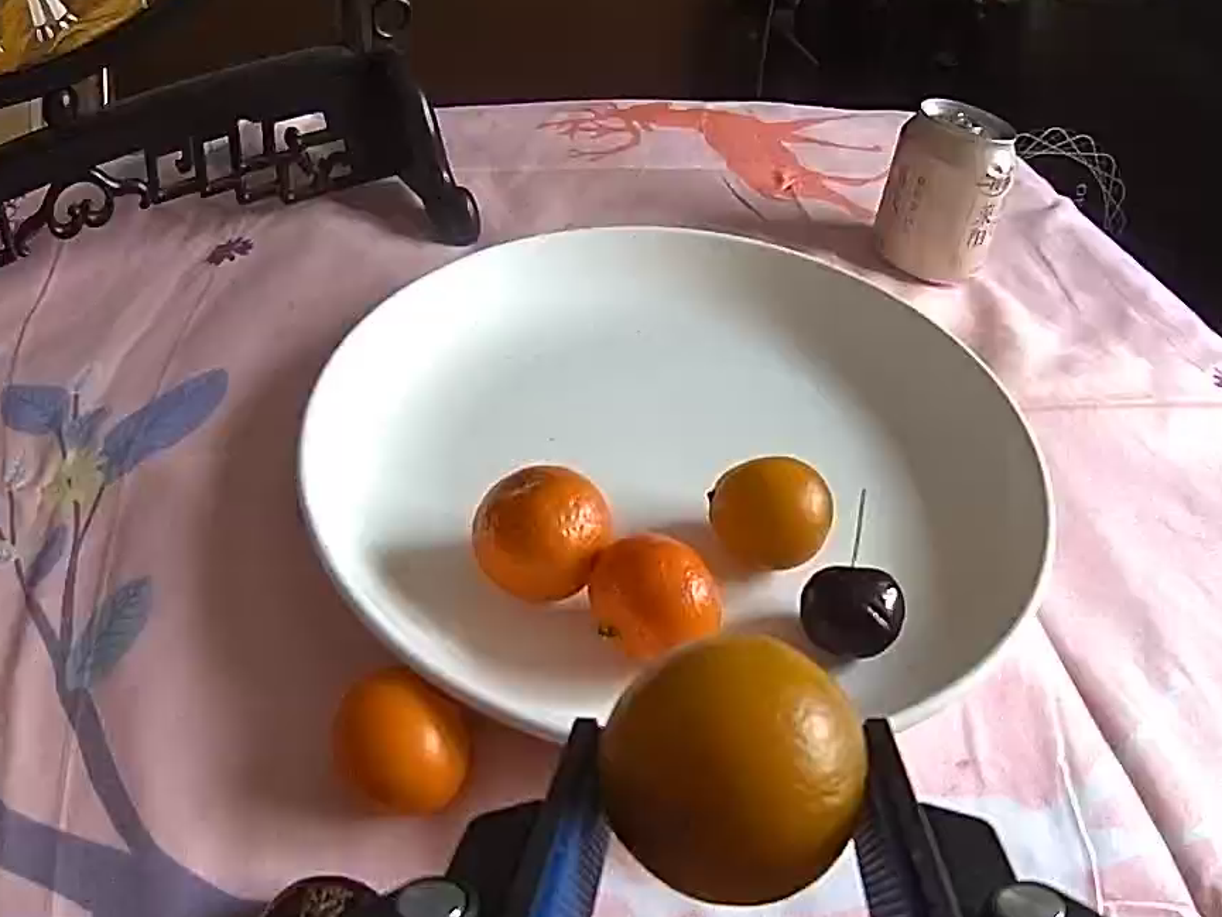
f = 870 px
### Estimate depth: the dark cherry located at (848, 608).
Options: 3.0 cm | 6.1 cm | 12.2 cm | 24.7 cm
24.7 cm

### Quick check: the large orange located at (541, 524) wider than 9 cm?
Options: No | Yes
No

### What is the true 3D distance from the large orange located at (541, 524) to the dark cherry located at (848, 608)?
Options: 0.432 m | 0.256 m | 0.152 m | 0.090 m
0.090 m

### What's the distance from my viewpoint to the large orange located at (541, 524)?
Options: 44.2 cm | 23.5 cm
23.5 cm

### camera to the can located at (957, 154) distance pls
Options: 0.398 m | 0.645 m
0.398 m

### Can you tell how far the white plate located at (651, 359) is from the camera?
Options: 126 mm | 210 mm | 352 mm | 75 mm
352 mm

